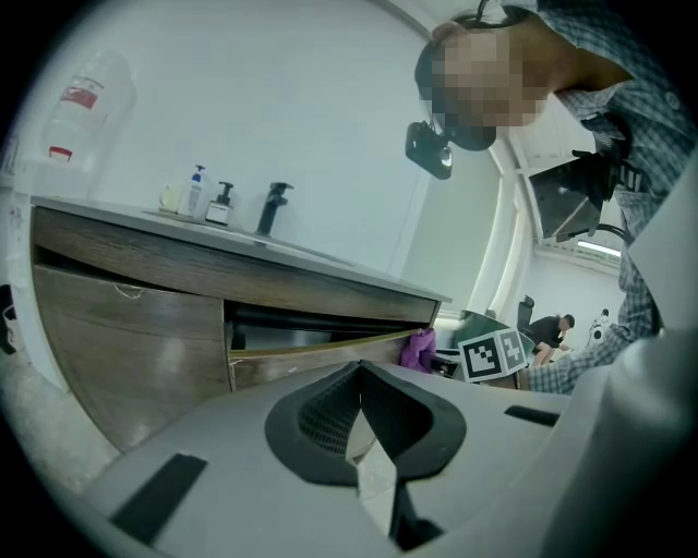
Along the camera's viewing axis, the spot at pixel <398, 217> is eighty-one centimetres out.
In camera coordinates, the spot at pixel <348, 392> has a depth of nine centimetres.
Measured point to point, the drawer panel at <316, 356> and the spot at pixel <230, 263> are fifteen centimetres apart.
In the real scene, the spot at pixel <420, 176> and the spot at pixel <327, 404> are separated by one hundred six centimetres, point to point.
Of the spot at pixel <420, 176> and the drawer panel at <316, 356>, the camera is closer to the drawer panel at <316, 356>.
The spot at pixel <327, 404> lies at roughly seven centimetres from the camera.
